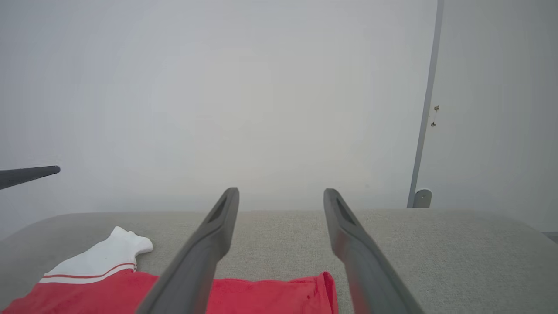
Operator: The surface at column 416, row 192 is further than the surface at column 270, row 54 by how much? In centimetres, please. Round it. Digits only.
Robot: 14
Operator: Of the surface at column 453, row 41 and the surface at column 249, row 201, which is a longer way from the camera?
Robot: surface at column 249, row 201
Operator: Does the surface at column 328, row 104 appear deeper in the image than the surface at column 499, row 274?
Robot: Yes.
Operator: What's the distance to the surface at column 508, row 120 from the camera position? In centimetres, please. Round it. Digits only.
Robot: 47
